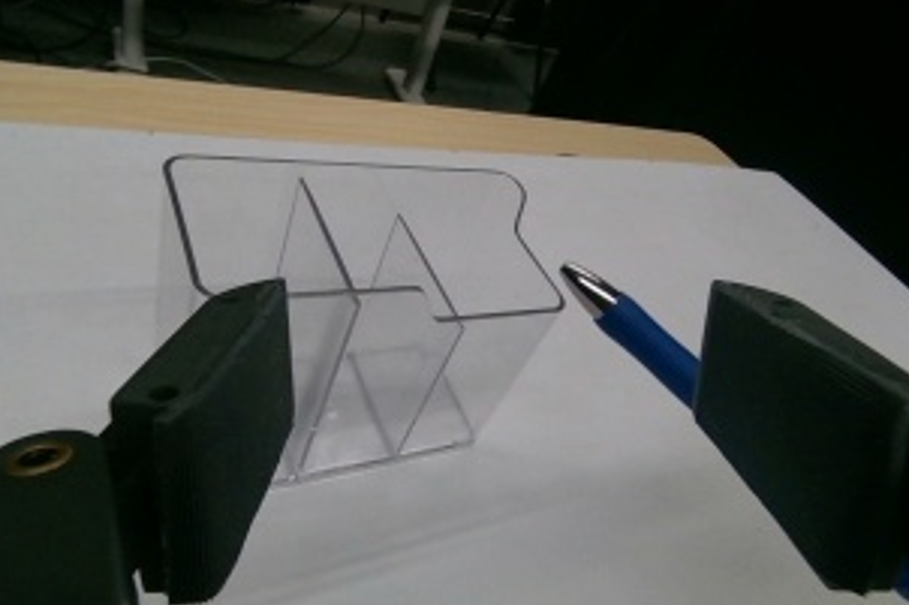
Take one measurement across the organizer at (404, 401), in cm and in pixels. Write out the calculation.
Physical span: about 11.6 cm
Edges: (353, 468), (365, 164)
Span in pixels = sqrt((365 - 353)^2 + (468 - 164)^2) = 304 px
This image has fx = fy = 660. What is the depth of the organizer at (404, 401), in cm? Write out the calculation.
Distance from the camera = focal length * physical span / span in pixels = 660 * 11.6 / 304 = 25.2 cm
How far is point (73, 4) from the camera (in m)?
1.587
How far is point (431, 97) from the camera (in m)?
1.913
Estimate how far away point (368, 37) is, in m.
2.047
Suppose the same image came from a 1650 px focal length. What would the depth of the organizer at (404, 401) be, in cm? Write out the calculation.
Distance from the camera = focal length * physical span / span in pixels = 1650 * 11.6 / 304 = 63.0 cm
